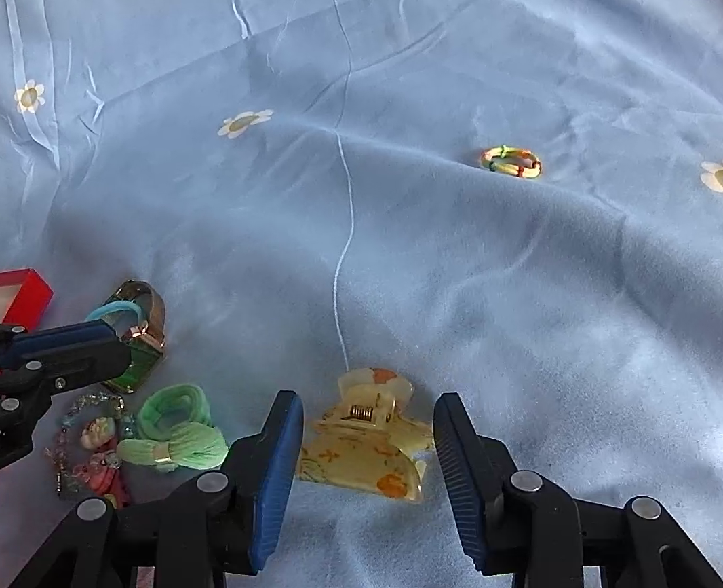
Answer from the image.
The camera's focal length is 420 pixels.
[request] whether pixel (470, 523) is farther from the viewer than pixel (316, 135)
Yes or no?
[reply] No.
[request] distance camera the hair clip at (367, 457)
In inches, please.
[reply] Approx. 4.3 inches.
[request] Check: pixel (46, 281) nearer than 18 inches to camera? Yes or no?
[reply] Yes.
[request] quick q: pixel (189, 72) under 20 inches from the cam? Yes or no?
[reply] Yes.
